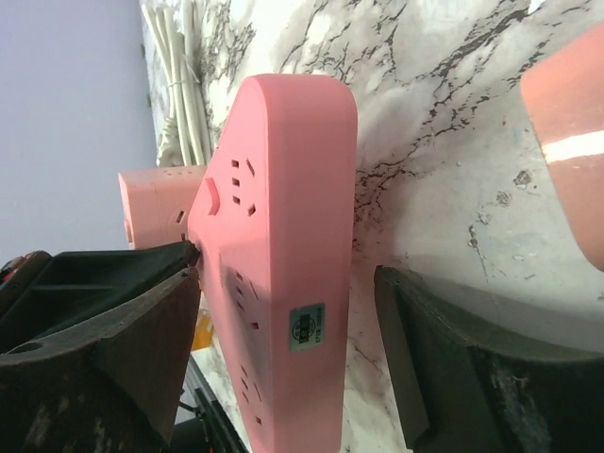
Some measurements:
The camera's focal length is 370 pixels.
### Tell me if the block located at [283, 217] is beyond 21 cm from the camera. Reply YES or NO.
NO

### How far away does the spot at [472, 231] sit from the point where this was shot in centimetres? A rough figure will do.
around 11 cm

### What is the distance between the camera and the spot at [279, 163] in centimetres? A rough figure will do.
around 9 cm

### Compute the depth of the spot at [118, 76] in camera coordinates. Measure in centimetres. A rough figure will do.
around 74 cm

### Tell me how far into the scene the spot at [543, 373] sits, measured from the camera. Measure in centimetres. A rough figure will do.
around 5 cm

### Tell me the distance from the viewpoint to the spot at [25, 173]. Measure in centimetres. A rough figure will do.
around 68 cm

